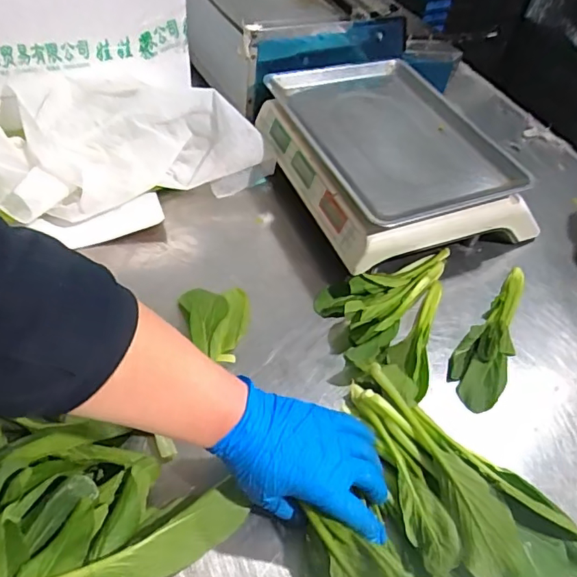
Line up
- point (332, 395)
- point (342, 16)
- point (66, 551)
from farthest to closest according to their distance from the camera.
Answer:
point (342, 16) > point (332, 395) > point (66, 551)

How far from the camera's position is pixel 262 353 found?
577mm

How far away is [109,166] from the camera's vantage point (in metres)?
0.663

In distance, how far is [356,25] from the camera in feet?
2.595

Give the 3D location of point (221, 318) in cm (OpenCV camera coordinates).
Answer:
(-7.3, 3.3, 55.9)

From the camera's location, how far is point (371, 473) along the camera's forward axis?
434 mm

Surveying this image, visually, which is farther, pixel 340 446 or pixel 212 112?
pixel 212 112

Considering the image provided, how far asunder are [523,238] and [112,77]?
1.978ft

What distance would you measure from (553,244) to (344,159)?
1.131 feet

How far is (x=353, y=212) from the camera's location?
61.6cm

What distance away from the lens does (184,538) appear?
0.426m

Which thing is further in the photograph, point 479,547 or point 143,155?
point 143,155

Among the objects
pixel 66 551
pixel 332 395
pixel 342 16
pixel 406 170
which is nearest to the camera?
pixel 66 551

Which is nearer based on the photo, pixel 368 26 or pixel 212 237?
pixel 212 237

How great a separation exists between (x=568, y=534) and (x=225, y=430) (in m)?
0.302

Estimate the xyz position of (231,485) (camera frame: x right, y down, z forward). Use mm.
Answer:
(-50, 176, 459)

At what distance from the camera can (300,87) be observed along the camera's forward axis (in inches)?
29.47

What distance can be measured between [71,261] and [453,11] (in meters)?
1.727

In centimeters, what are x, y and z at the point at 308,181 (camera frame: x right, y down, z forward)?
(2.7, -14.7, 70.3)

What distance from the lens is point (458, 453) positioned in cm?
47.8

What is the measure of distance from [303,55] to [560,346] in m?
0.549

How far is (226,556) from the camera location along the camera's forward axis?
44.7 cm

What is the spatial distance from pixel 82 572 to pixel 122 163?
48.0cm
